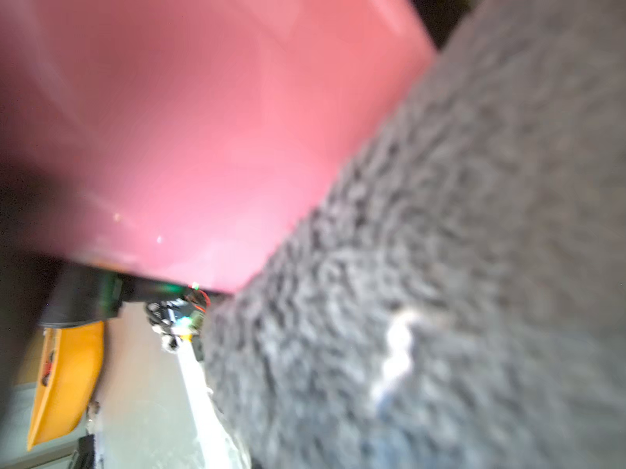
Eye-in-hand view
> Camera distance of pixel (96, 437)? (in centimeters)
I'd estimate 52.7 centimeters.
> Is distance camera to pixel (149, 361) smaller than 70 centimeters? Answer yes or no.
yes
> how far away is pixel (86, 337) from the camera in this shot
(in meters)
Close to 0.535 meters.
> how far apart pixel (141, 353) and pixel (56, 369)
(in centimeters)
Estimated: 19.6 centimeters.
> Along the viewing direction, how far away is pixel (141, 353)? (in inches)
Its depth is about 16.8 inches.
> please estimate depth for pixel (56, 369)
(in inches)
Approximately 19.0 inches.
